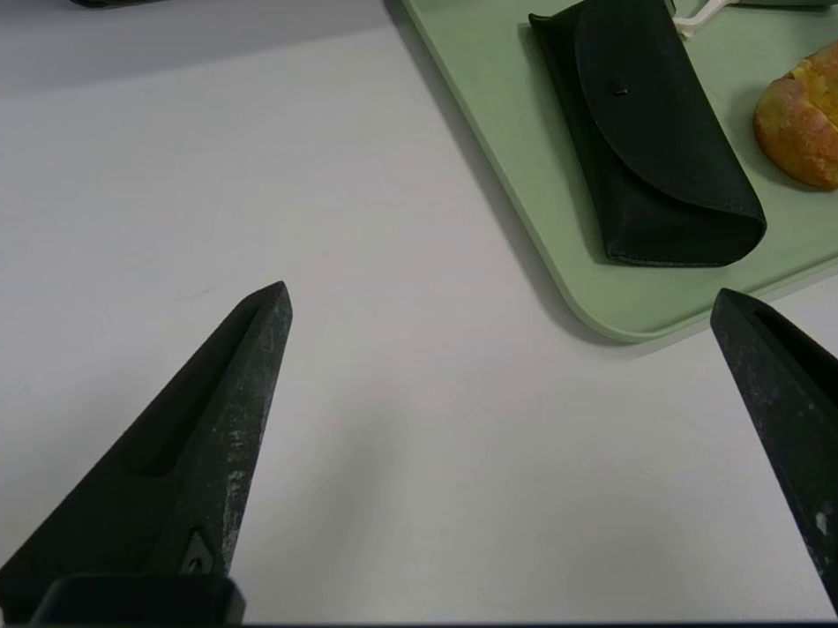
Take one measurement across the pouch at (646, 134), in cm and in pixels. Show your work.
Real size ≈ 6.7 cm
Edges: (576, 156), (713, 113)
Size in the image = √((713 − 576)² + (156 − 113)²) = 144 px
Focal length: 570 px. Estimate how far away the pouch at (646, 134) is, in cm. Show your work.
Distance from the camera = focal length × real size ÷ size in the image = 570 × 6.7 ÷ 144 = 26.5 cm
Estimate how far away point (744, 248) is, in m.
0.268
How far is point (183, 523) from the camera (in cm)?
7.2
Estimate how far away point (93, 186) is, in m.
0.252
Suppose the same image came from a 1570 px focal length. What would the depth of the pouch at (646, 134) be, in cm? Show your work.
Distance from the camera = focal length × real size ÷ size in the image = 1570 × 6.7 ÷ 144 = 73.0 cm
